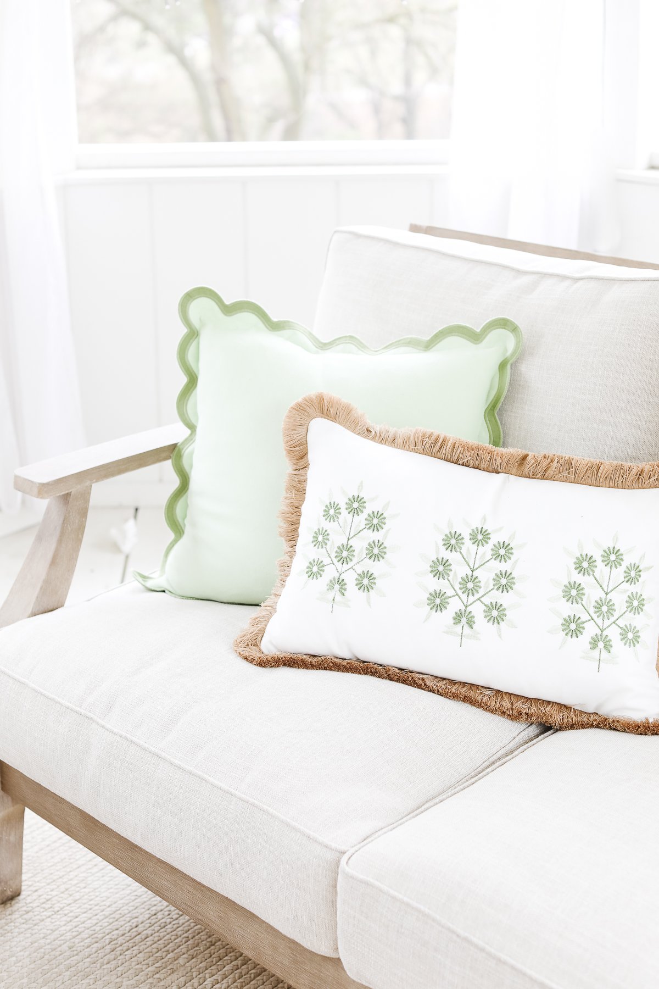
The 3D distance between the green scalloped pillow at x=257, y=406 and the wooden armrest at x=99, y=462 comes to 0.26 m.
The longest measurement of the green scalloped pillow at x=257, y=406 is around 0.64 m.
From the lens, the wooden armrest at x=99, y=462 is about 2.30 m away.
